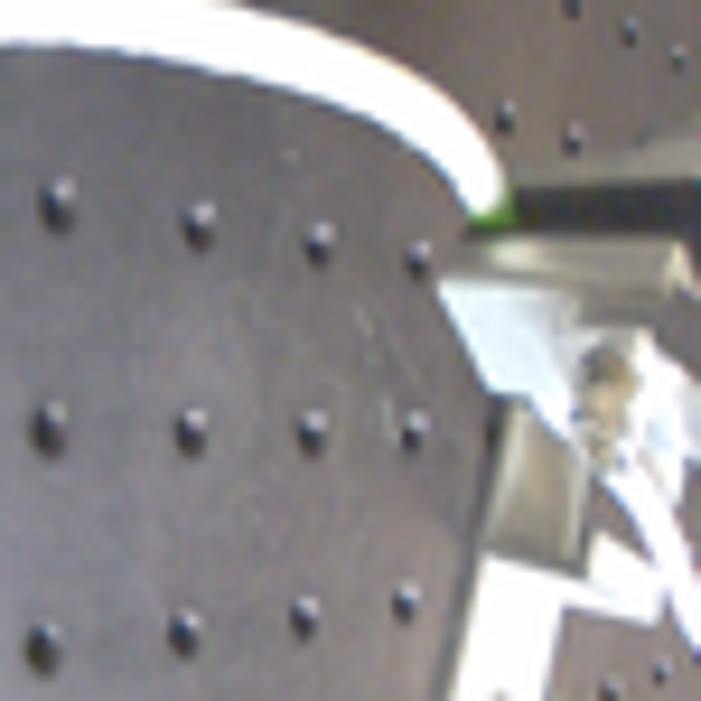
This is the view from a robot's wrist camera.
### Find which of the surface at (612, 60) and the surface at (285, 144) lies farther from the camera. Answer in a sentence.
Comparing the surface at (285, 144) and the surface at (612, 60), the more distant object is the surface at (612, 60).

### Find the distance between the surface at (4, 154) and the camera. Answer in a sentence.
As far as I can tell, the surface at (4, 154) is 0.131 meters from the camera.

### Looking at this photo, is the surface at (116, 107) or the surface at (518, 574) farther from where the picture was taken? Answer in a sentence.
Comparing how far the surface at (116, 107) and the surface at (518, 574) are from the camera, the farther is the surface at (518, 574).

### Compute the depth of the surface at (144, 415) in camera coordinates. Answer in a sentence.
The surface at (144, 415) is at a depth of 0.148 meters.

### For this image, determine the depth of the surface at (397, 546). Answer in a sentence.
In camera coordinates, the surface at (397, 546) has a depth of 0.184 meters.

### Estimate the real-world distance between the surface at (397, 546) and the surface at (116, 107). Reply in plain English.
Straight-line distance, the surface at (397, 546) to the surface at (116, 107): 0.082 meters.

